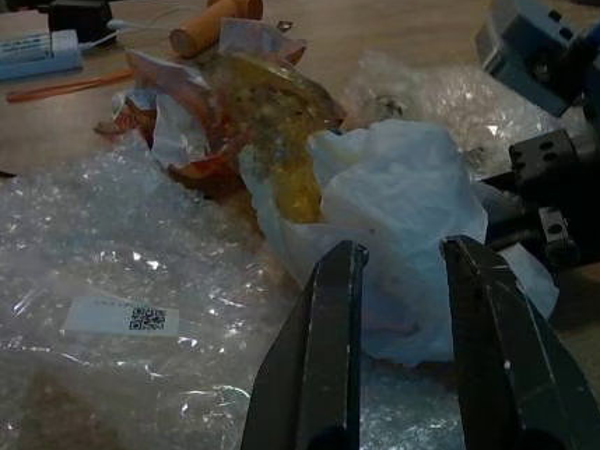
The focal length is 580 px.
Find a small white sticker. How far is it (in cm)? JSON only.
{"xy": [126, 317], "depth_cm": 22.4}
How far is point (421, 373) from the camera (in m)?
0.219
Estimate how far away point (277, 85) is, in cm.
25.9
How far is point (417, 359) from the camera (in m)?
0.207
